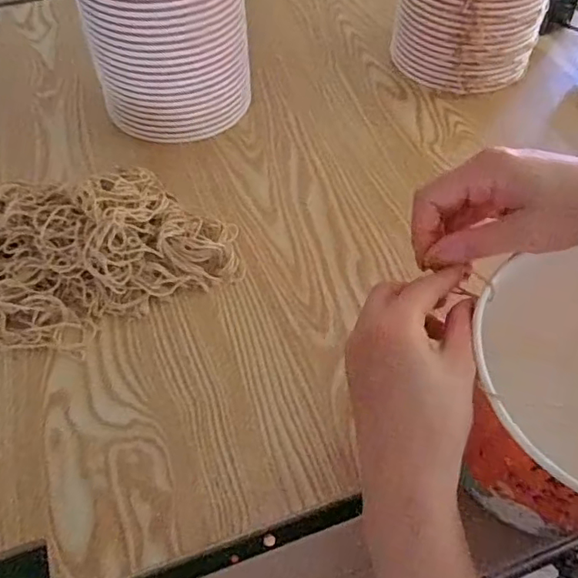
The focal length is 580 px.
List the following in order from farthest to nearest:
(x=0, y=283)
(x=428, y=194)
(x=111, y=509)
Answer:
(x=0, y=283) > (x=111, y=509) > (x=428, y=194)

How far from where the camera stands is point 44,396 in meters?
0.43

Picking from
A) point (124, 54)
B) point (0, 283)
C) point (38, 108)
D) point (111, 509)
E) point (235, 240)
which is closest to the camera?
point (111, 509)

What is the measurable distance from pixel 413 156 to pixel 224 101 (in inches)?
8.48

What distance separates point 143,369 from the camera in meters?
0.45

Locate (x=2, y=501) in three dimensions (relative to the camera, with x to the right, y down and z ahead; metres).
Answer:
(-0.193, 0.143, 0.388)

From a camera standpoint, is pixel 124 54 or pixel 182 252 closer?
pixel 182 252

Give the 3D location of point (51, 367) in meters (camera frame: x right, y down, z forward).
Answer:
(-0.185, 0.061, 0.447)

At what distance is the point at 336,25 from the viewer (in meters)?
0.78

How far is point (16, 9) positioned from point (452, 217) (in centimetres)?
76.1

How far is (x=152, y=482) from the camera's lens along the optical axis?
1.306 ft

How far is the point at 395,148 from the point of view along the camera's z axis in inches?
24.56

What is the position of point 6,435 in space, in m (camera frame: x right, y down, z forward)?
(-0.203, 0.105, 0.413)

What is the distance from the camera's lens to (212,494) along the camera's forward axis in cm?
39.2

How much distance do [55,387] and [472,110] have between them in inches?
20.93

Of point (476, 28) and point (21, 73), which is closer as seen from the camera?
point (476, 28)

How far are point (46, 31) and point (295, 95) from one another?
360mm

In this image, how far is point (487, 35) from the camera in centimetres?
62.7

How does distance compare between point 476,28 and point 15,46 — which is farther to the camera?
point 15,46

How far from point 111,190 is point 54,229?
6.0 centimetres

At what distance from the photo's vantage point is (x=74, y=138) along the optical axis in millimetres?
631

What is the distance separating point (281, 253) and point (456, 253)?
0.724 ft

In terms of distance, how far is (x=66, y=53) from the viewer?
72.6cm
